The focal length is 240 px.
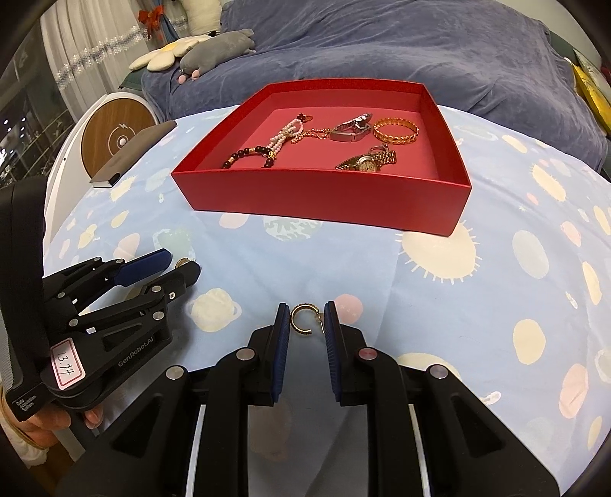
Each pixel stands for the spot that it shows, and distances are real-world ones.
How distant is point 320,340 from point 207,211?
0.164 m

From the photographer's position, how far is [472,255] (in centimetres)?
14.3

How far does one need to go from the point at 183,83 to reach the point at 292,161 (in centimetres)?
112.4

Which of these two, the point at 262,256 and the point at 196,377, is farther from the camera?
the point at 262,256

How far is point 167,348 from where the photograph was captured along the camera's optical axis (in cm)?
13.9

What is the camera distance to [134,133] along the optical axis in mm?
810

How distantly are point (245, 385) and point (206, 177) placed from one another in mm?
162

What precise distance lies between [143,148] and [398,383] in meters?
0.539

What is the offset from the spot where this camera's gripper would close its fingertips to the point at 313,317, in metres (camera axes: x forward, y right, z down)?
(0.011, 0.004, 0.006)

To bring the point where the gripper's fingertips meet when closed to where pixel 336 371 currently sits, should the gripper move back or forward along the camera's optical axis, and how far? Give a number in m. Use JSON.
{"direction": "back", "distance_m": 0.054}

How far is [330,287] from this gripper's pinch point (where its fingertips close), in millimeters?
29

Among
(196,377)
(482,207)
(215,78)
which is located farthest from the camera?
(215,78)

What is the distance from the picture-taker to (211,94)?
0.795m

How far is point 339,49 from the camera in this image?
2.209 ft

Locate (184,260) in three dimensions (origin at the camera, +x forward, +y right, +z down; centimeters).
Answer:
(18.4, -10.4, 1.0)

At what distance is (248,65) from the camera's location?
722 mm

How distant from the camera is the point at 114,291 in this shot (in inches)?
6.97

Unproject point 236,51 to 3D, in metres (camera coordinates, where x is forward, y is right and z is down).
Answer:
(0.857, -0.354, -1.018)

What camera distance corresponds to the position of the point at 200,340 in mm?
140

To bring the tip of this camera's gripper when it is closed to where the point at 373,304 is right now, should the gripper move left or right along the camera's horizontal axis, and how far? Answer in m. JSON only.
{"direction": "right", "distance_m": 0.041}

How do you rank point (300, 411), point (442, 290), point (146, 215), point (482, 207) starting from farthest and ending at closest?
point (146, 215) → point (482, 207) → point (442, 290) → point (300, 411)

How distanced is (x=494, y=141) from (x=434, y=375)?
0.331m

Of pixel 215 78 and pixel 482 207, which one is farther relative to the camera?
pixel 215 78

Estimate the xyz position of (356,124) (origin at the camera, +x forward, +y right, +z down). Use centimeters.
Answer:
(24.8, 6.1, -14.7)

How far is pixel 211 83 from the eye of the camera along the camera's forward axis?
0.771 meters

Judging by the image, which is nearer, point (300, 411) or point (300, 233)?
point (300, 411)

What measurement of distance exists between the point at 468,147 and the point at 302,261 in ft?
0.800
